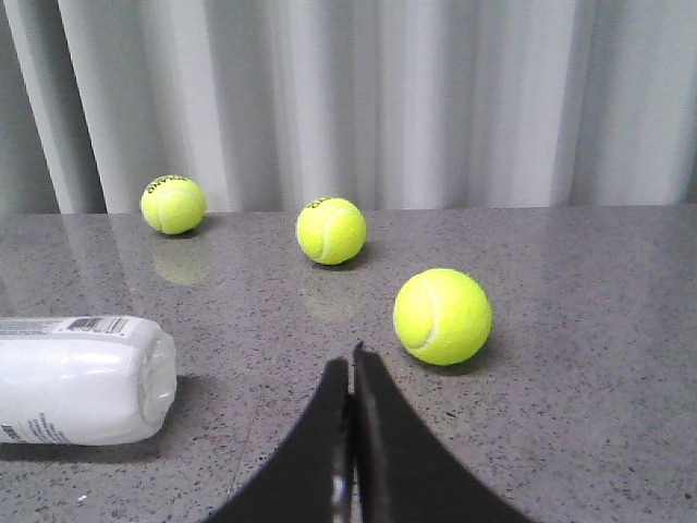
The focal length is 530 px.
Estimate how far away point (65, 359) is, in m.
0.293
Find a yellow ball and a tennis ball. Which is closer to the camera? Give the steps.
Yellow ball: pixel (330, 228), depth ≈ 50.2 cm
Tennis ball: pixel (441, 318), depth ≈ 35.1 cm
Depths: 35.1 < 50.2
Closer: tennis ball
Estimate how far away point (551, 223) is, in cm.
61.9
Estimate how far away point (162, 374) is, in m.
0.325
